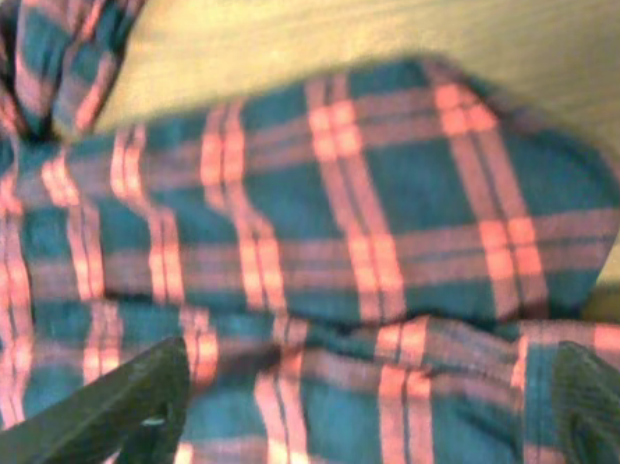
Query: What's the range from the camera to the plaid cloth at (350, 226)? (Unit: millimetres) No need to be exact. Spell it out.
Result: two hundred fifty-nine millimetres
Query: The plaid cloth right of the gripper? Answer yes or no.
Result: no
